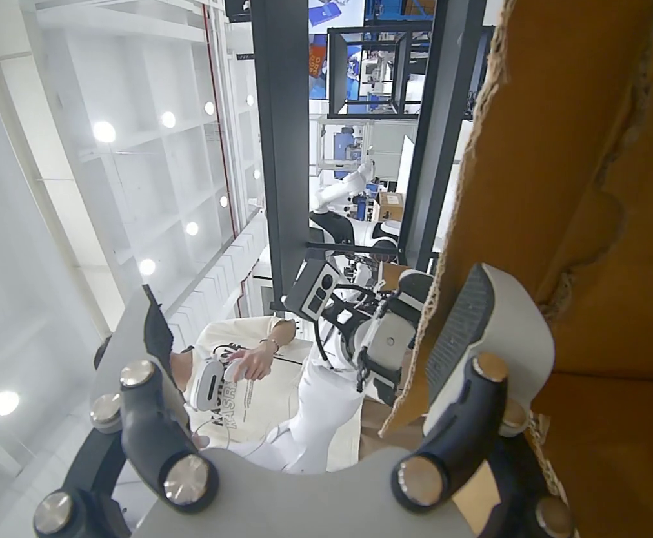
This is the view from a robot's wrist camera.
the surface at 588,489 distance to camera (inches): 6.5
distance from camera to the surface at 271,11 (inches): 19.0
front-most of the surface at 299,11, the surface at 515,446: surface at 515,446
